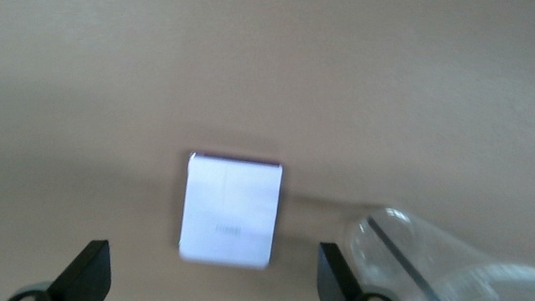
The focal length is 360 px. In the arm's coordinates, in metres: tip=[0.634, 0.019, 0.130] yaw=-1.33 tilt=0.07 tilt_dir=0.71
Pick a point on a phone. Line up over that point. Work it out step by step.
Phone: at (230, 209)
Where the gripper would land: (231, 187)
Offset right in the image ≈ 0.000 m
Offset up in the image ≈ -0.017 m
Image right, in the arm's axes = (cos(yaw), sin(yaw)) = (cos(-1.33), sin(-1.33)) = (0.238, -0.971)
Image up, in the arm's axes = (-sin(yaw), cos(yaw)) = (0.971, 0.238)
Move = offset right × image right + offset up × image up = 0.000 × (0.238, -0.971) + (-0.017) × (0.971, 0.238) = (-0.017, -0.004) m
Target = tip + move = (0.634, 0.019) + (-0.017, -0.004) = (0.617, 0.015) m
Distance to move = √((-0.017)² + (-0.004)²) = 0.017 m
Lined up to begin with (within 0.02 m)? 0.017 < 0.02, so yes
